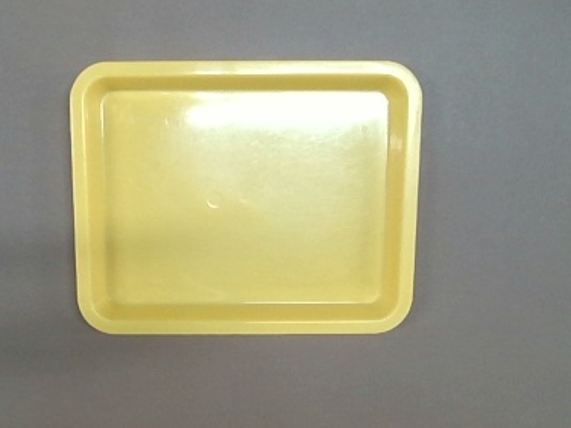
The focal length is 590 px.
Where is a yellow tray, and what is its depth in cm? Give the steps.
Position in the image: (248, 188)
Edge pixels: (75, 198), (416, 198)
Apparent size = 416 - 75 = 341 px
Actual size ≈ 33.3 cm
Depth = focal length * actual size / apparent size = 590 * 33.3 / 341 = 57.6 cm
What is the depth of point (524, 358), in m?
0.615
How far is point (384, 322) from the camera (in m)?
0.589
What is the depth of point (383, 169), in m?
0.587
